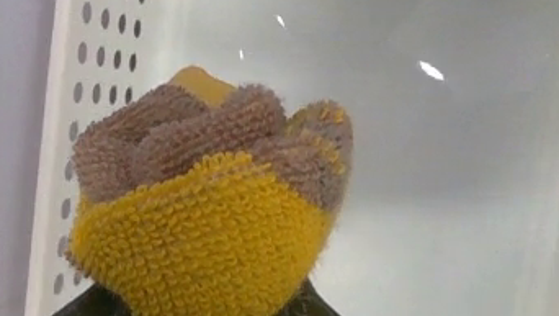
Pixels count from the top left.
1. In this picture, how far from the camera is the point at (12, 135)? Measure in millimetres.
254
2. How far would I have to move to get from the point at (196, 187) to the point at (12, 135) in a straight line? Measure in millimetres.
186
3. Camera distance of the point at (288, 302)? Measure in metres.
0.104
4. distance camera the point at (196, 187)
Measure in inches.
3.6
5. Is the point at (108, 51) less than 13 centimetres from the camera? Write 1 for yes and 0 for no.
0
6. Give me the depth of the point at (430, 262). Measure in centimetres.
31.0
